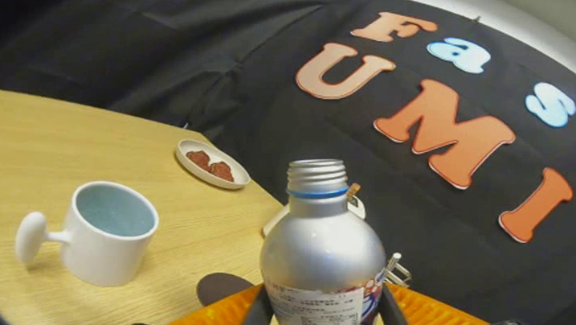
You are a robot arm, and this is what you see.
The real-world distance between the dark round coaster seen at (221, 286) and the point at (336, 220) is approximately 24.1 cm.
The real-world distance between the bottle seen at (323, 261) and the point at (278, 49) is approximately 79.7 cm.
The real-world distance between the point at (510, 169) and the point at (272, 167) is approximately 62.1 cm.
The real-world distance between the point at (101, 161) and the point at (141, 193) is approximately 9.0 cm.
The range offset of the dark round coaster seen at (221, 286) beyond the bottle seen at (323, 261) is 17.8 cm.
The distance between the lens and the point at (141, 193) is 34.1 cm.
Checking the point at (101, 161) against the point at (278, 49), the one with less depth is the point at (101, 161).
